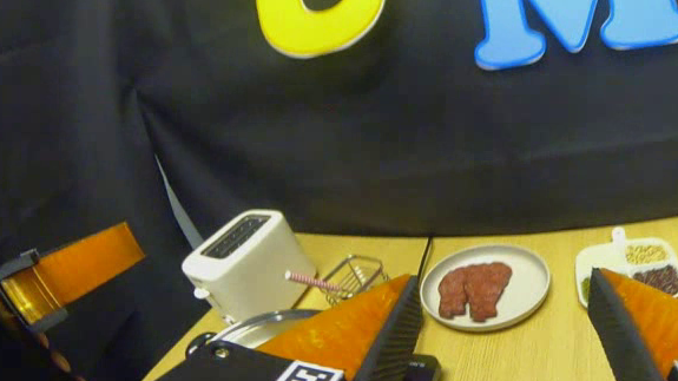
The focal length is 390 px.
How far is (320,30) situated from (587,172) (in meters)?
0.54

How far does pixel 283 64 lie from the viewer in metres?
0.68

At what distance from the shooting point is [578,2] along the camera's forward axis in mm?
384

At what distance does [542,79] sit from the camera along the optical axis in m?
0.48

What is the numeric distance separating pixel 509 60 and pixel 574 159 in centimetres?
21.9

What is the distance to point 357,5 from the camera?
0.55 metres

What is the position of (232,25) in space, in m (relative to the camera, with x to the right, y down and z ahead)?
(-0.244, -0.347, 0.687)

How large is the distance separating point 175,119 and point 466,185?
749 millimetres

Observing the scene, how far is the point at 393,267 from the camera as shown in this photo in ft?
2.35

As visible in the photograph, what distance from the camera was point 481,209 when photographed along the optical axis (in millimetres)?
667

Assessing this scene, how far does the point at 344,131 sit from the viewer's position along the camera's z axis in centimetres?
70.1

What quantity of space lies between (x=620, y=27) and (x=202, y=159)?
3.136 feet

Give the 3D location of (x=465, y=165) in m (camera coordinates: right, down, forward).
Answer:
(0.218, -0.047, 0.628)

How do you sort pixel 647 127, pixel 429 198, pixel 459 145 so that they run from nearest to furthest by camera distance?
pixel 647 127 < pixel 459 145 < pixel 429 198

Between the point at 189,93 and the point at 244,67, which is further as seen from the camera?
the point at 189,93

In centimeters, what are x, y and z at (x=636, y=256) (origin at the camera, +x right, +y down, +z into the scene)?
(44.0, 14.3, 45.0)

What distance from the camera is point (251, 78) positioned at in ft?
2.40

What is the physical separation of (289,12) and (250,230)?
0.44m

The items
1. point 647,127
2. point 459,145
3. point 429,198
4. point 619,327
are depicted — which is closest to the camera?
point 619,327

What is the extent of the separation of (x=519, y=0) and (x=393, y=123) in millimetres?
315

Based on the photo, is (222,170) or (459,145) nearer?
(459,145)

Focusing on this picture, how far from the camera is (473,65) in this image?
1.701ft

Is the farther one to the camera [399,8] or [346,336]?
[399,8]
